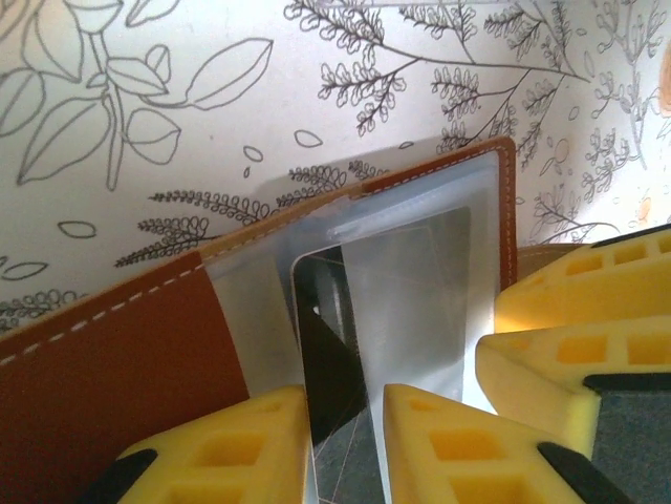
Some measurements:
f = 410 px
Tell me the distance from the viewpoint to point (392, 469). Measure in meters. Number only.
0.085
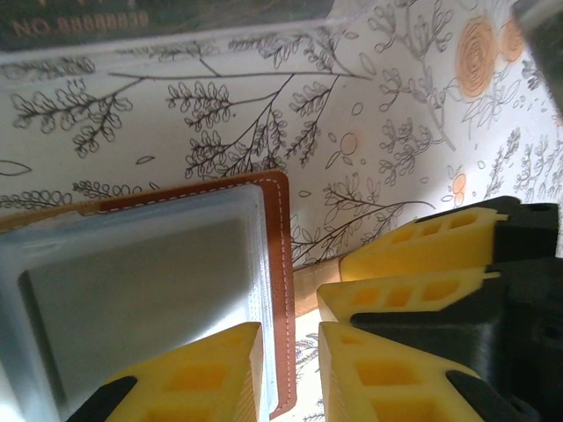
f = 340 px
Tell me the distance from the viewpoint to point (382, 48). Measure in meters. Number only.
0.134
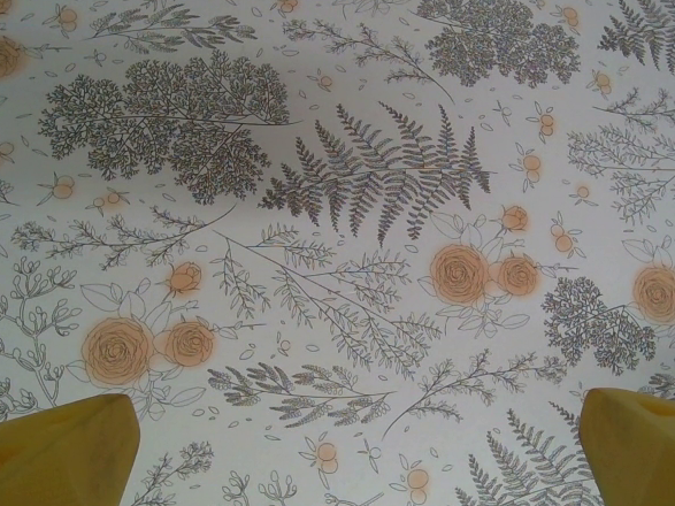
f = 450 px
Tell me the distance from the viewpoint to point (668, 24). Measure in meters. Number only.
0.350
